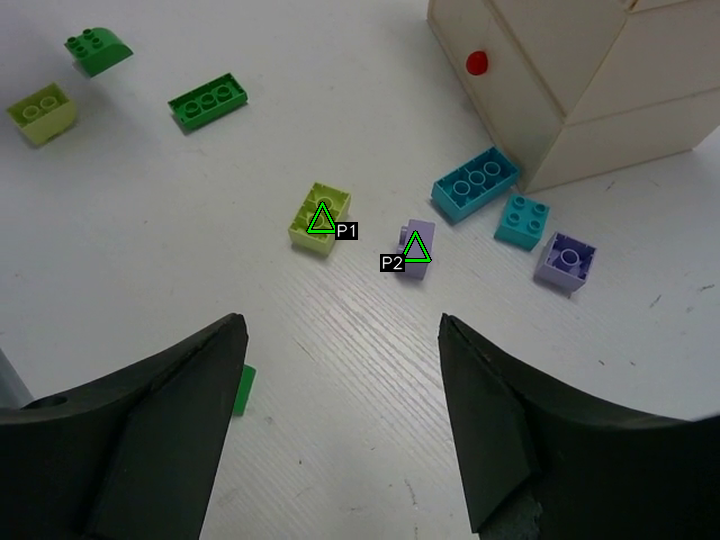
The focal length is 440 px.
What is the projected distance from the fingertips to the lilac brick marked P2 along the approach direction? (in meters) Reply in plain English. Counting only the direction the gripper points, the lilac brick marked P2 is ahead of the jaw tips by 0.132 m.
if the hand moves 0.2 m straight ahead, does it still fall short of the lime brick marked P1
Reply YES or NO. NO.
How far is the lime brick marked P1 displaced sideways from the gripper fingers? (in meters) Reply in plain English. The arm's lateral step to align the jaws with the lime brick marked P1 is 0.024 m to the left.
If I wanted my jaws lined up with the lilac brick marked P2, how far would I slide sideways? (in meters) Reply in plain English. Seen from the wrist camera, the lilac brick marked P2 is offset from the fingertips by 0.045 m to the right.
